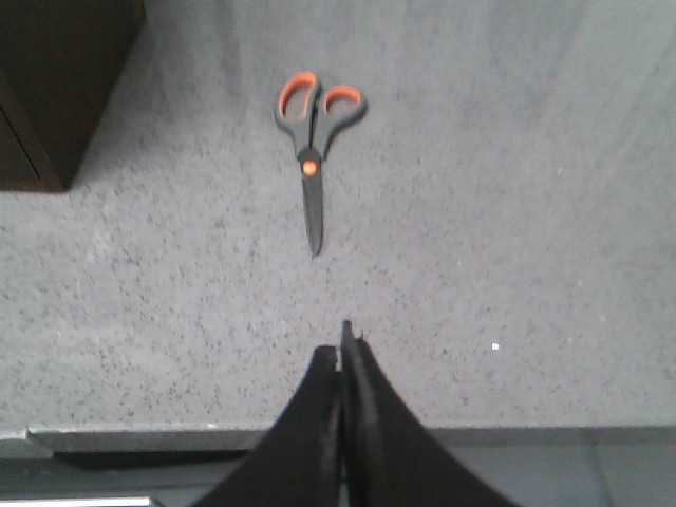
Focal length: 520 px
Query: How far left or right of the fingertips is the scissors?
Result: 24 millimeters to the left
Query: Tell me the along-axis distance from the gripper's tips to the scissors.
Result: 337 millimeters
